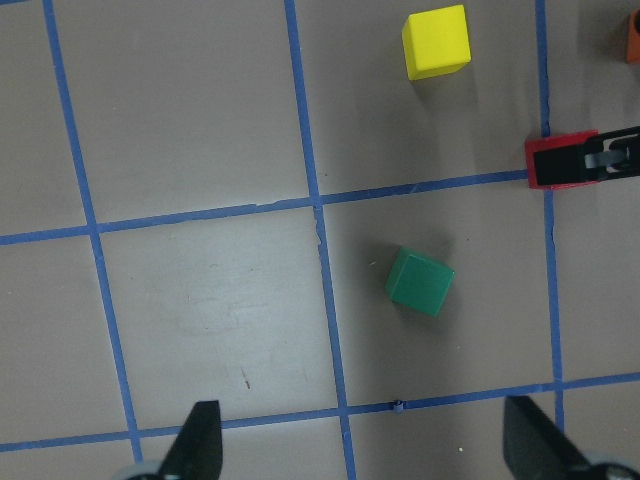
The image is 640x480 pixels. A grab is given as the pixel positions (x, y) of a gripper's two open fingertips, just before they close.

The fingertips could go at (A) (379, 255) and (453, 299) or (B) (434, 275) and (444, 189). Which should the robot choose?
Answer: A

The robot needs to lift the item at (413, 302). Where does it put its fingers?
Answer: [[380, 262], [452, 293]]

